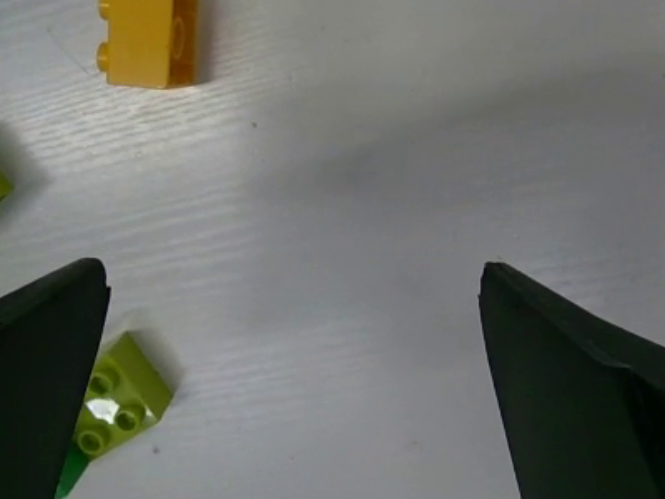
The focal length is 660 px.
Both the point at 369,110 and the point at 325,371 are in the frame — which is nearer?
the point at 369,110

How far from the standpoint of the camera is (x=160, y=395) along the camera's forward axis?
0.244 m

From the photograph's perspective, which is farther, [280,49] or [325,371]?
[325,371]

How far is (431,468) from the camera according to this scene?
0.257 meters

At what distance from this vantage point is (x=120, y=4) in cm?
18.5

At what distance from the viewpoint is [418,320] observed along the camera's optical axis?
0.789ft

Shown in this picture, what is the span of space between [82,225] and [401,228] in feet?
0.380

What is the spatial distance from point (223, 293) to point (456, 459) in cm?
10.8

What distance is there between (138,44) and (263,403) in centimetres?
13.9

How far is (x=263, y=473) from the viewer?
0.260m

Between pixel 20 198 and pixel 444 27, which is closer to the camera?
pixel 444 27

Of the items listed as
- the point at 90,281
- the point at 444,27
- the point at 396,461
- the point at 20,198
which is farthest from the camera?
the point at 396,461

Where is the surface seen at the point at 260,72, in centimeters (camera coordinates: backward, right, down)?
(-21.9, -2.5, -6.1)

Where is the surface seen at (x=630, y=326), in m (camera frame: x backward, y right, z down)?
(-0.238, 0.106, 0.027)

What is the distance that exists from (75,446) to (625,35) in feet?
0.770

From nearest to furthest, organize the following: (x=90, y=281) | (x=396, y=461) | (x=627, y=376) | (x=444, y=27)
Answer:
(x=627, y=376) → (x=90, y=281) → (x=444, y=27) → (x=396, y=461)

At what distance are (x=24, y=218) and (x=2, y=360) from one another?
150 millimetres

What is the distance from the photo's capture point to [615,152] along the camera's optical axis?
8.70 inches

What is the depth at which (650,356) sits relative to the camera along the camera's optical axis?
0.093 metres

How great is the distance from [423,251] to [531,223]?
39 mm

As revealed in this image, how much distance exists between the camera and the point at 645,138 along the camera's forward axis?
0.720 feet

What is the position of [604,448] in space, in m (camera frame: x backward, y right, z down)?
(-0.088, 0.036, 0.026)

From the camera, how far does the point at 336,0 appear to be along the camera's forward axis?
21.1cm
